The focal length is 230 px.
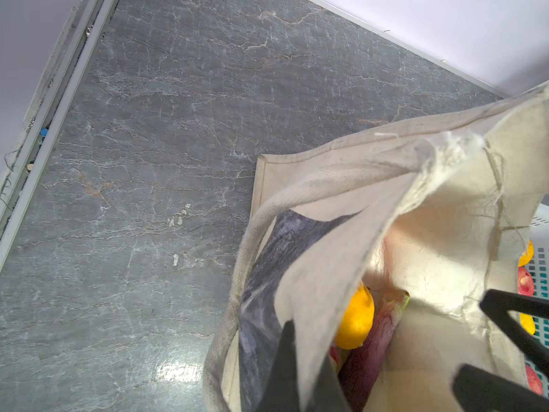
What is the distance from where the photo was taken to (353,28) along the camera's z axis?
1.454 ft

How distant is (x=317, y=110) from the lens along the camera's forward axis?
0.397 m

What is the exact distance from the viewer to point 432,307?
0.278 m

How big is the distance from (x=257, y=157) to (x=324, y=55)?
0.232m

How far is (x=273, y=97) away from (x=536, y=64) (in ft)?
1.977

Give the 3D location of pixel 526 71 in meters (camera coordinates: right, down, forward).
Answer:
(0.585, -0.293, 0.475)

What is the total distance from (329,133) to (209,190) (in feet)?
0.718

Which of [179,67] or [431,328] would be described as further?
[179,67]

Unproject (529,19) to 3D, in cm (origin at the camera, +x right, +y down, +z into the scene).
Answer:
(48.6, -33.3, 38.8)

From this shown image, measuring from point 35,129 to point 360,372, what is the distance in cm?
51.9

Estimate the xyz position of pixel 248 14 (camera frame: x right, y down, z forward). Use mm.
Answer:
(-43, -308, 399)

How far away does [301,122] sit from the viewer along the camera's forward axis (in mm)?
387

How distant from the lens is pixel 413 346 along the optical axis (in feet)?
0.852

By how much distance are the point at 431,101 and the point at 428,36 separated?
0.133 metres

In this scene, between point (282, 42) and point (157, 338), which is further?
point (282, 42)

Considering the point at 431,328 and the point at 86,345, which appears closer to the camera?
the point at 431,328

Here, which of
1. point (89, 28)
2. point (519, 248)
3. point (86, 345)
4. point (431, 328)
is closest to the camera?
point (519, 248)

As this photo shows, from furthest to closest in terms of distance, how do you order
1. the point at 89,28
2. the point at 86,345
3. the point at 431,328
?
the point at 89,28 > the point at 86,345 > the point at 431,328

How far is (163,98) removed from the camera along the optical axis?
35.0 centimetres

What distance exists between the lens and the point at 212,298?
12.66 inches

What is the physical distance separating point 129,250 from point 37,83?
0.858 ft

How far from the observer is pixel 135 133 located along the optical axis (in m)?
0.335

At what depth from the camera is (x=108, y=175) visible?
12.65 inches
